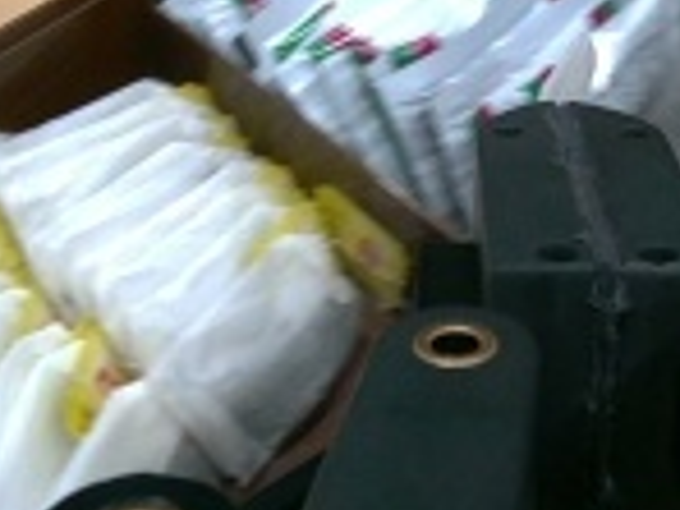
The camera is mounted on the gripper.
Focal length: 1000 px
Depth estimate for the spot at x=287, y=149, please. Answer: Approximately 26.3 cm
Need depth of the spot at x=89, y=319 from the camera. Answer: Approximately 24.0 cm
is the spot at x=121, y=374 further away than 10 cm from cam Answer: Yes
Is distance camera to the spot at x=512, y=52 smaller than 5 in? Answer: No
